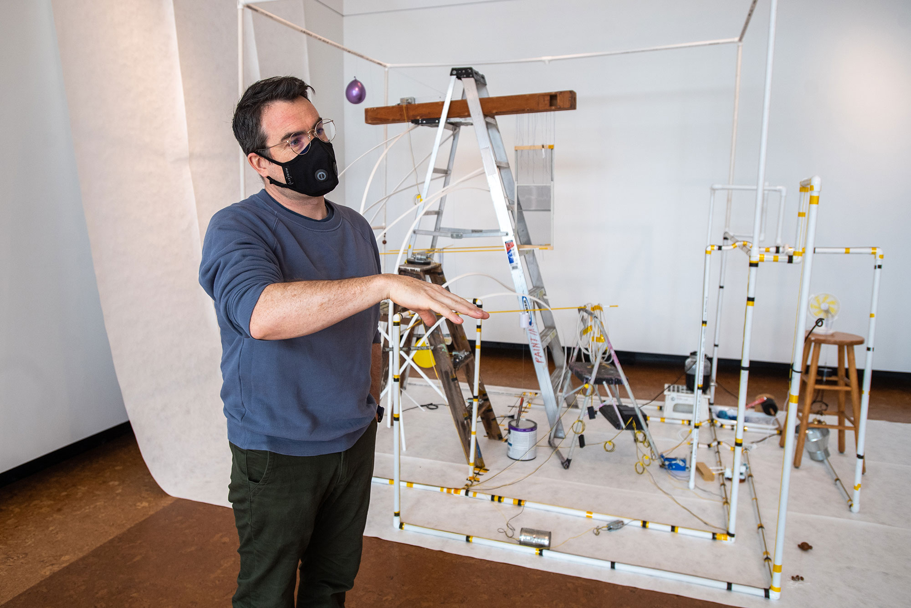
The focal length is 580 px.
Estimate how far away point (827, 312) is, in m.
3.377
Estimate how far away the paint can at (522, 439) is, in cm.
330.5
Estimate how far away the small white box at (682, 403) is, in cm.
399.2
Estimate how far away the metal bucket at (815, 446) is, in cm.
331.4
